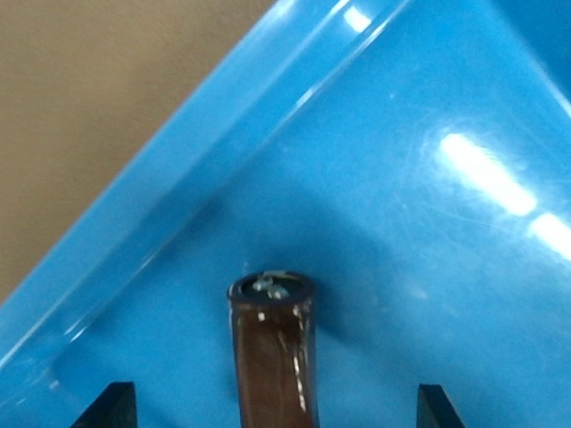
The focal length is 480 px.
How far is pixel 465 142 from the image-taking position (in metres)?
0.16

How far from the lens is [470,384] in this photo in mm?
182

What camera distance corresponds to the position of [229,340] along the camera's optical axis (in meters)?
0.18

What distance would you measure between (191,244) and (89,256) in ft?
0.12

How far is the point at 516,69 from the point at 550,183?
4.1 centimetres

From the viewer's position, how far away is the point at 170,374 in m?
0.19

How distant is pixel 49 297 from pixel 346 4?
12.3 cm

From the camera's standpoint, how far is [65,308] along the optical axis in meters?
0.16

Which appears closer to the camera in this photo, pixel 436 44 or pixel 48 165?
pixel 436 44

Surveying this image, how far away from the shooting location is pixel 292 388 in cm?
14.6

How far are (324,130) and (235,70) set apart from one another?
4.2 cm

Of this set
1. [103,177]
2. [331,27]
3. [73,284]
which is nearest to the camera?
[331,27]

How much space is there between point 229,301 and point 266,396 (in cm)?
3.2

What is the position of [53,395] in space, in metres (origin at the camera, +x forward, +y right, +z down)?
(0.189, -0.092, 0.072)

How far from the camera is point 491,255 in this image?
16.7 cm

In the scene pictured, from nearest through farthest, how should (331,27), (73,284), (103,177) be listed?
(331,27) < (73,284) < (103,177)

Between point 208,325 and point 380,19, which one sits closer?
point 380,19

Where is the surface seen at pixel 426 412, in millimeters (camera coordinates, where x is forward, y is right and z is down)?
(134, 41, 58)

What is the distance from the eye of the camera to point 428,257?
16.9cm

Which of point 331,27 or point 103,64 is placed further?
point 103,64

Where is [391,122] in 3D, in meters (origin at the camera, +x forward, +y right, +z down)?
(0.158, 0.035, -0.030)

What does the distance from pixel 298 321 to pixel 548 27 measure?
0.12m

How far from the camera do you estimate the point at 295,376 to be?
0.478 feet
